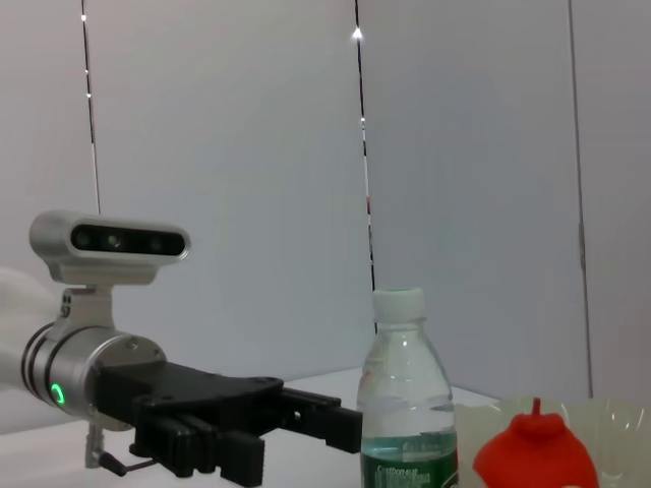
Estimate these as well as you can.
Query: At what distance from the camera does the bottle at x=407, y=406 appear (cm)?
Result: From where the picture was taken, the bottle at x=407, y=406 is about 36.3 centimeters away.
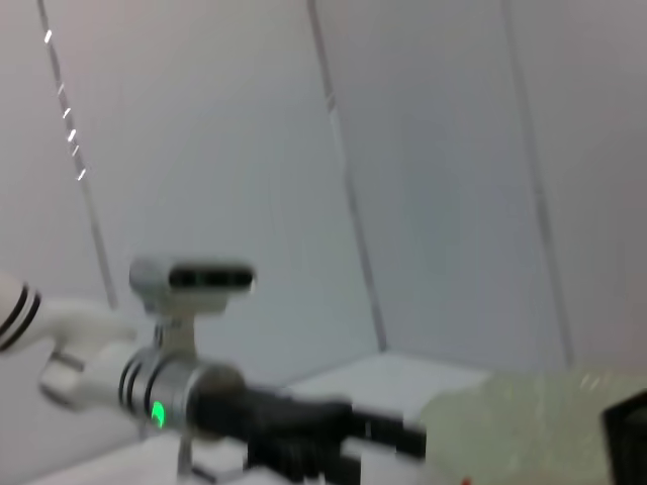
Query: At what distance from the camera does the fruit plate at x=526, y=414 appear (cm)?
Result: From where the picture was taken, the fruit plate at x=526, y=414 is about 58.5 centimeters away.
